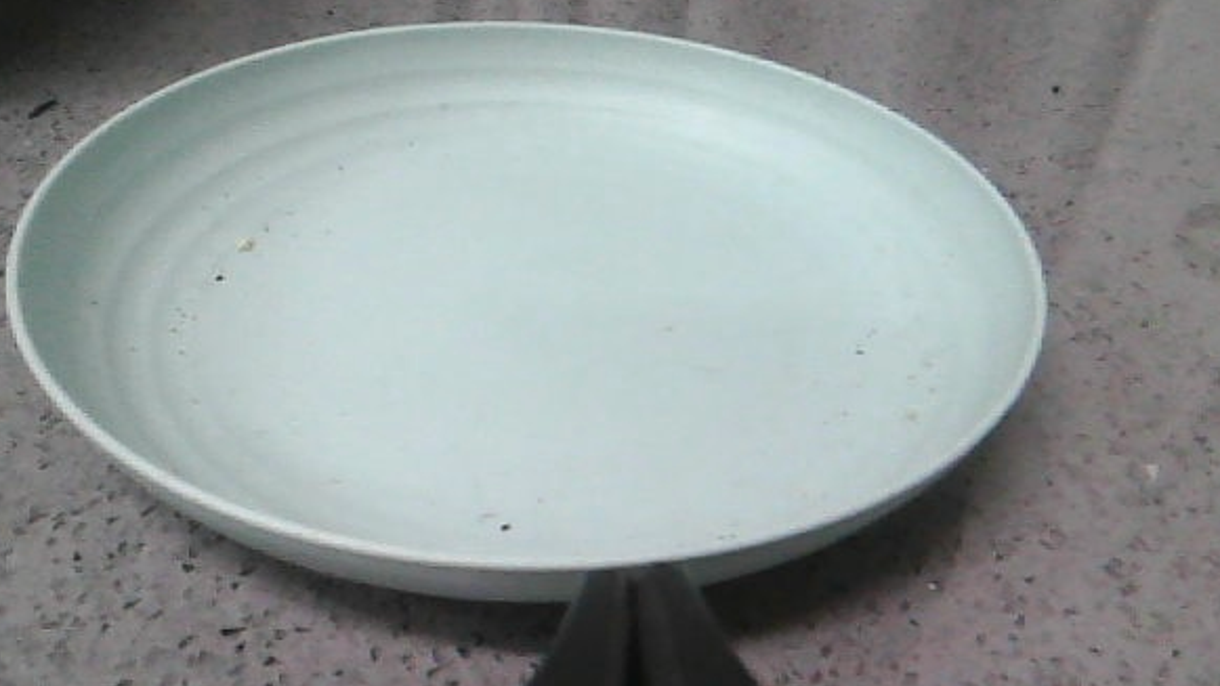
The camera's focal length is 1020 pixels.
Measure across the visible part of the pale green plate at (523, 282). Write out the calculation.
Physical size: about 18.5 cm
Edge pixels: (7, 311), (1046, 311)
Apparent size = 1046 - 7 = 1039 px
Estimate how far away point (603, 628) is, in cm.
9.7
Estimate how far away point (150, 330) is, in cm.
20.8
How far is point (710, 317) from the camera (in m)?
0.231
